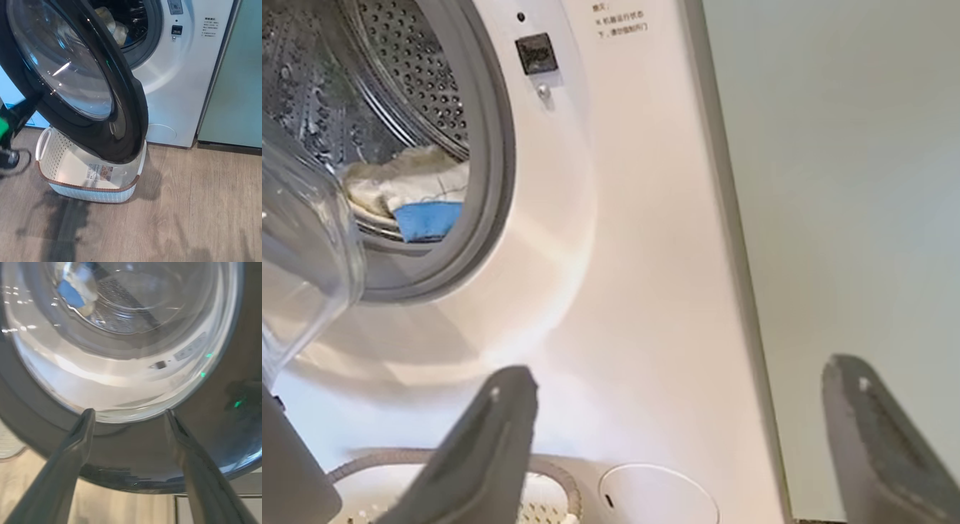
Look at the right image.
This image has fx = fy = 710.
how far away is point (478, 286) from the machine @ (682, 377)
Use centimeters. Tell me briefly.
Measured in 3D, the distance from the machine @ (682, 377) to point (478, 286) is 17.2 cm.
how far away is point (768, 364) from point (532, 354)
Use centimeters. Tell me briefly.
Measured in 3D, the distance from point (532, 354) to point (768, 364) is 18.4 cm.
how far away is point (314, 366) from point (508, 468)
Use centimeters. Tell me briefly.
Measured in 3D, the distance from point (508, 468) to point (314, 366) is 62.6 cm.
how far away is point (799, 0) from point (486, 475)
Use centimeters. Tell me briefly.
Measured in 3D, the distance from point (486, 475) to point (799, 0) is 31.7 cm.
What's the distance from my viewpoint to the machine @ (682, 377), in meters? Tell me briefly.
The estimated depth of the machine @ (682, 377) from the camera is 0.501 m.
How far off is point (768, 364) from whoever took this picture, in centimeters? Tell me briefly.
The depth of point (768, 364) is 46.8 cm.
